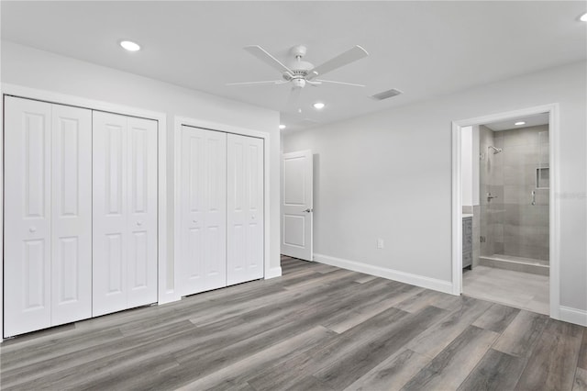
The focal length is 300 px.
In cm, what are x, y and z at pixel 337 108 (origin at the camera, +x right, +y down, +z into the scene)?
(66, -129, 441)

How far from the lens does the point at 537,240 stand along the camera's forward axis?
5.12 meters

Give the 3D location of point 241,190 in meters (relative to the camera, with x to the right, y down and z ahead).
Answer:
(-0.72, -0.07, 4.09)

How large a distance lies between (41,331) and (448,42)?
4.37m

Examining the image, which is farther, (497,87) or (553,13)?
(497,87)

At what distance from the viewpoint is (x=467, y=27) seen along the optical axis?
90.0 inches

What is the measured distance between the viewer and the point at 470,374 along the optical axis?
204cm

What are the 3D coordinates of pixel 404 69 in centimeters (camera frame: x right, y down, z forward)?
(113, -129, 303)

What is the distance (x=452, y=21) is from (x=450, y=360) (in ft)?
8.31

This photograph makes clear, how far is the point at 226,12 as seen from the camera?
6.92 ft

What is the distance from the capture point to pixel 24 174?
8.46 feet

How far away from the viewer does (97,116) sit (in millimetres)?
2957

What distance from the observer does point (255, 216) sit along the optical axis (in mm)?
4250

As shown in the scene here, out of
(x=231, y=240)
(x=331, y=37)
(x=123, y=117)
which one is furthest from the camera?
(x=231, y=240)

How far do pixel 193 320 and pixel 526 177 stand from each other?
19.5 ft

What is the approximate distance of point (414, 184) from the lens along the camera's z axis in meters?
4.14

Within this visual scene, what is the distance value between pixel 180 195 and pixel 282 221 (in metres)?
2.78

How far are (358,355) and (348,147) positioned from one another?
345cm

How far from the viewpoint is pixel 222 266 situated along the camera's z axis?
389 centimetres

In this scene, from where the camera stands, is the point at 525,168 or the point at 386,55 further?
the point at 525,168

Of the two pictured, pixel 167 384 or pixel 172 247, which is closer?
pixel 167 384

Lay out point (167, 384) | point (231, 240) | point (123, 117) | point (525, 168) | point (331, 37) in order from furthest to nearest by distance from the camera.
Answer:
point (525, 168)
point (231, 240)
point (123, 117)
point (331, 37)
point (167, 384)

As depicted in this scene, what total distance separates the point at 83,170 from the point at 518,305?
4829 millimetres
